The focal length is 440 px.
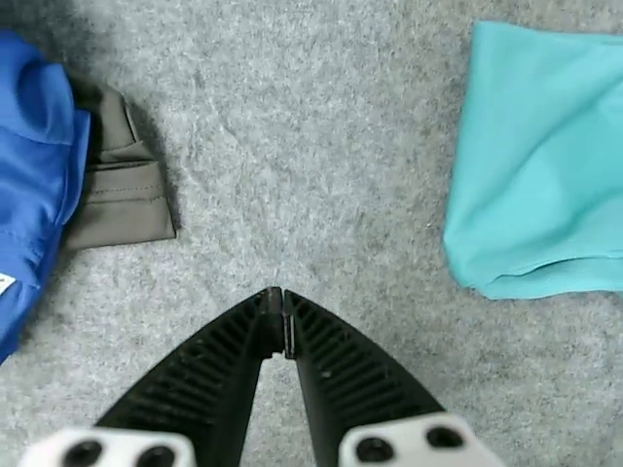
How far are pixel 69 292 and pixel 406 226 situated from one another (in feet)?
0.639

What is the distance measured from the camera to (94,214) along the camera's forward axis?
236 mm

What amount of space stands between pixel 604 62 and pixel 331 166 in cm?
14.6

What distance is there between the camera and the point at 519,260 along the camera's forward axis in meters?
0.242

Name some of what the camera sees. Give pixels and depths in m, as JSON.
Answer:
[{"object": "olive cloth", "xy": [116, 189], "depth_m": 0.231}]

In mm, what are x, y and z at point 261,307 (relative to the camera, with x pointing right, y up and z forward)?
(-11, -22, 122)

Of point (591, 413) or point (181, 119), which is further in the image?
point (591, 413)

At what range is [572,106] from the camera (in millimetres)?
230

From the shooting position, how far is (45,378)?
0.262 metres

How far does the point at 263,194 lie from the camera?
0.245 metres

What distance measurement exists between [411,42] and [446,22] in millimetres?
20

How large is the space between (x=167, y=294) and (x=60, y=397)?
9.2 centimetres

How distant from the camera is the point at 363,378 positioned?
9.2 centimetres

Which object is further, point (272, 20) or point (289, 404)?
point (289, 404)

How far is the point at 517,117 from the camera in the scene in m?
0.229

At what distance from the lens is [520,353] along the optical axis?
0.891 feet

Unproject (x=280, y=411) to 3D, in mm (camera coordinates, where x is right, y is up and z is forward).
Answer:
(-12, -113, 272)
